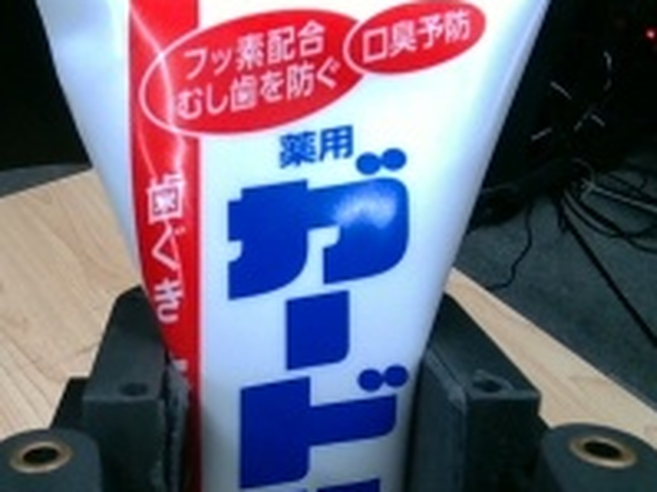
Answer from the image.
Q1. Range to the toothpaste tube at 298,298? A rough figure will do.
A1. 8 centimeters, roughly.

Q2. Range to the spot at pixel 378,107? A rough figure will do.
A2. 7 centimeters, roughly.

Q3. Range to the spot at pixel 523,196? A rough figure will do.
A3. 175 centimeters, roughly.

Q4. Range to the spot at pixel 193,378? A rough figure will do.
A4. 8 centimeters, roughly.

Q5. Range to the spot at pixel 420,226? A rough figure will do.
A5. 8 centimeters, roughly.

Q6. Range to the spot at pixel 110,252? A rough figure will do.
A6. 44 centimeters, roughly.

